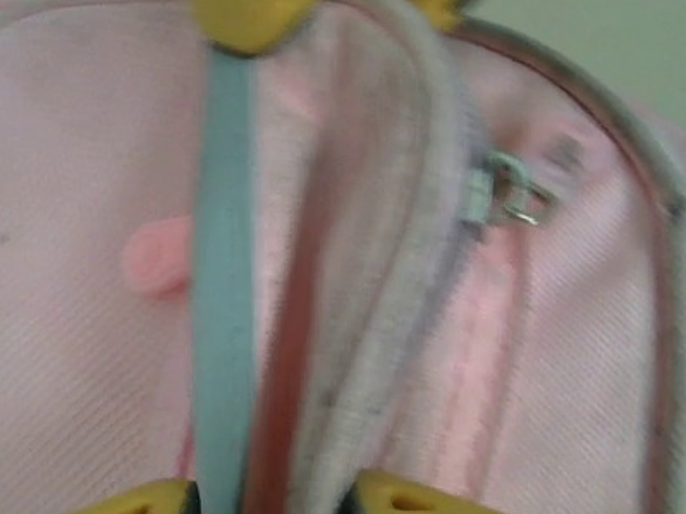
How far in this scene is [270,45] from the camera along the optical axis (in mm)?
104

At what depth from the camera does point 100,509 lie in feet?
0.25

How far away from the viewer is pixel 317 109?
0.350 feet

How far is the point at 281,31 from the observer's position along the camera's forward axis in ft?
0.33

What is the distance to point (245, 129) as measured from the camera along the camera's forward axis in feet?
0.34

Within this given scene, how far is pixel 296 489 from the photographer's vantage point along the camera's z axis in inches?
3.22

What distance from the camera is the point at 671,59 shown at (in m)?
0.32

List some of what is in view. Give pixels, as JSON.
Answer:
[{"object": "grey trim strip", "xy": [226, 281]}]

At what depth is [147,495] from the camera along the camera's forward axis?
0.08 metres
